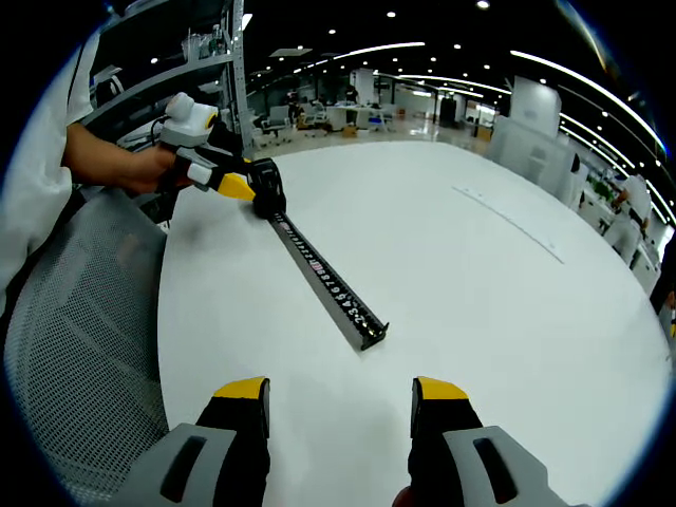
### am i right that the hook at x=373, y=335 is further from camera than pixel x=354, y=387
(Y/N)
Y

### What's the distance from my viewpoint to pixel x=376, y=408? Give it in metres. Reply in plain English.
Measured from the camera, pixel x=376, y=408 is 0.136 m away.

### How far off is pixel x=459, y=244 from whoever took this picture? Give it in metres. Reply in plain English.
From the viewpoint of this photo, pixel x=459, y=244 is 0.267 m away.

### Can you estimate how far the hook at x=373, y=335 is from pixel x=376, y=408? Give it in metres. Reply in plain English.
The real-world distance between pixel x=376, y=408 and the hook at x=373, y=335 is approximately 0.058 m.

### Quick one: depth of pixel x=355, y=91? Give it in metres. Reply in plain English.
Pixel x=355, y=91 appears at a camera distance of 4.285 m.

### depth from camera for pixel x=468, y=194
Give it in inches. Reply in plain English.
The distance from the camera to pixel x=468, y=194 is 15.0 in.

